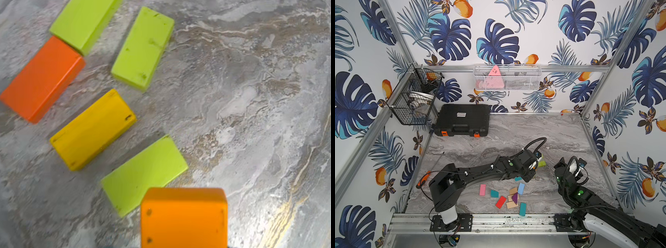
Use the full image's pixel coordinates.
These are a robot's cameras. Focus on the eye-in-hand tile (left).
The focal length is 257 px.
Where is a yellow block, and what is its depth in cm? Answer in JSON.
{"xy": [93, 129], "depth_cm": 19.1}
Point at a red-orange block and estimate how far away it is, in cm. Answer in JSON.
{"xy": [42, 79], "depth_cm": 19.4}
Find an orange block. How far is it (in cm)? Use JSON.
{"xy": [184, 220], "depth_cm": 8.1}
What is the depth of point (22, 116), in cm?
18.8
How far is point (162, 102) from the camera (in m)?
0.213
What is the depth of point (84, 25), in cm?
20.3
